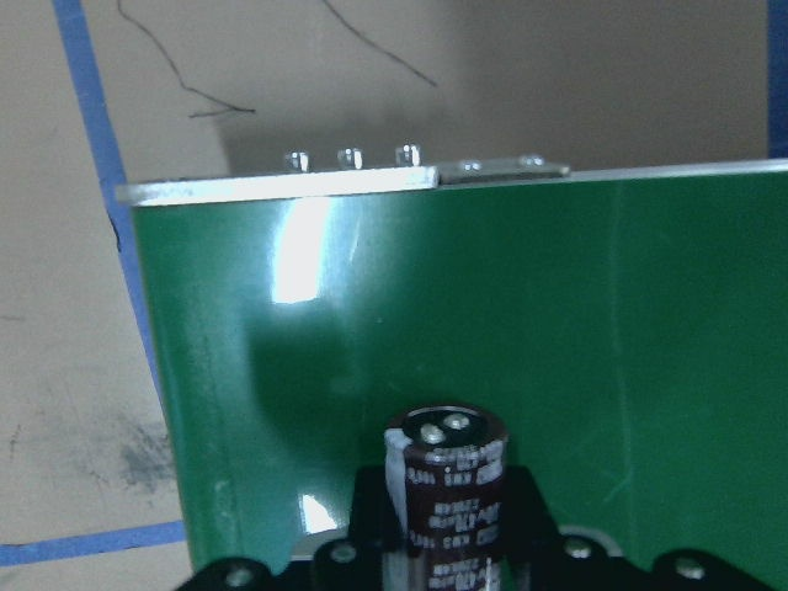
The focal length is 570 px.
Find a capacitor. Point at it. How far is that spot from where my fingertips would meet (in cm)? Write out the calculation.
Where the fingertips would meet: pixel (441, 502), depth ≈ 16.0 cm
Capacitor: pixel (452, 489), depth ≈ 13.2 cm
Ahead = object depth − fingertip depth = 13.2 − 16.0 = -2.8 cm
Right of the fingertips ≈ 0.0 cm
Down from the fingertips ≈ -1.3 cm
Distance = √(ahead² + right² + down²) = √((-2.8)² + 0.0² + (-1.3)²) = 3.1 cm
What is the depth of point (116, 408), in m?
0.231
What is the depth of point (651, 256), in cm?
14.8
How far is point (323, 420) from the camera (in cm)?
15.7
